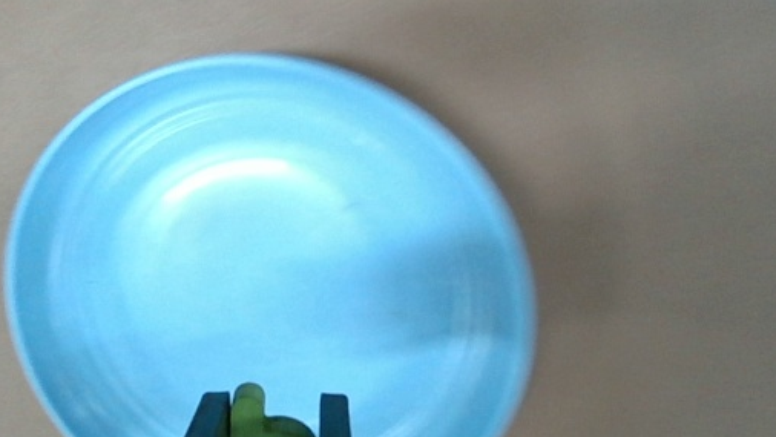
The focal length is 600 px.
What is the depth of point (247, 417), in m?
0.151
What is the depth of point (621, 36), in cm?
19.9
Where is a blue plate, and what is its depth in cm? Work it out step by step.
Position in the image: (246, 218)
Edge pixels: (6, 256), (530, 279)
Span in the image = sqrt((530 - 6)^2 + (279 - 256)^2) = 525 px
Physical span: about 19.3 cm
Distance = focal length * physical span / span in the image = 600 * 19.3 / 525 = 22.1 cm
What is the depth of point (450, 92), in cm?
21.2
